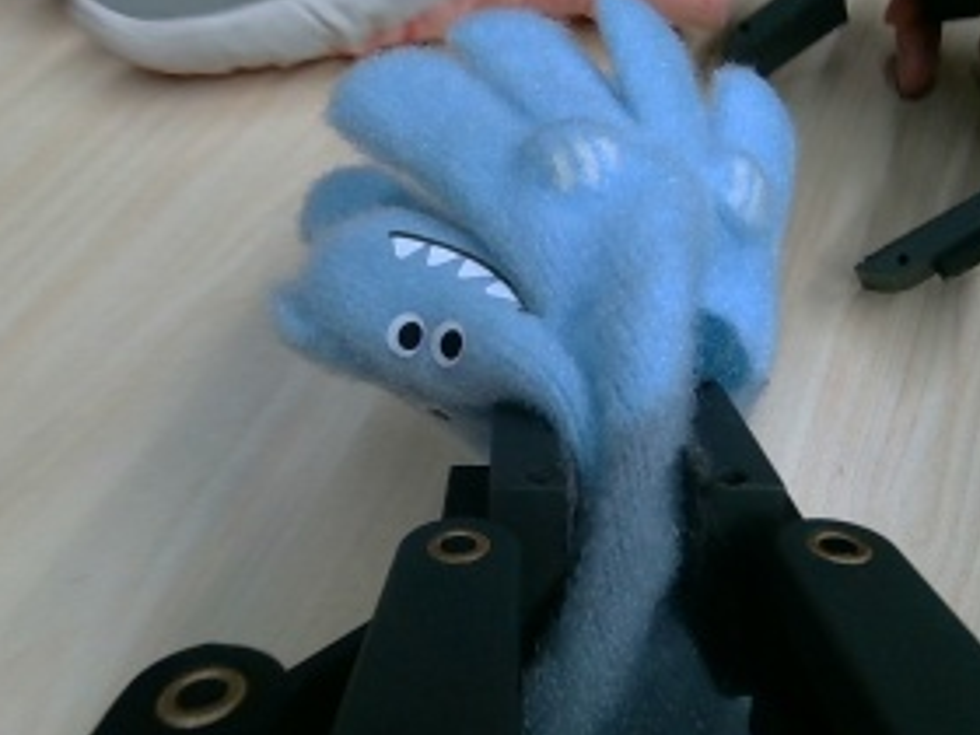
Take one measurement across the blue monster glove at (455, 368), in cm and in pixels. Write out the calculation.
Physical size ≈ 5.5 cm
Edges: (291, 342), (692, 407)
Apparent size = √((692 - 291)² + (407 - 342)²) = 406 px
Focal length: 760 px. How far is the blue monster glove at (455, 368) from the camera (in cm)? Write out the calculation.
Distance from the camera = focal length · physical size / apparent size = 760 · 5.5 / 406 = 10.3 cm
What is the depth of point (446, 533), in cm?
7.6
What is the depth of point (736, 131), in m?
0.129
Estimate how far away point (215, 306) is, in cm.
18.5
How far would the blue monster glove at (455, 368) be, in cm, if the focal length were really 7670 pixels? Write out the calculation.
Distance from the camera = focal length · physical size / apparent size = 7670 · 5.5 / 406 = 103.9 cm
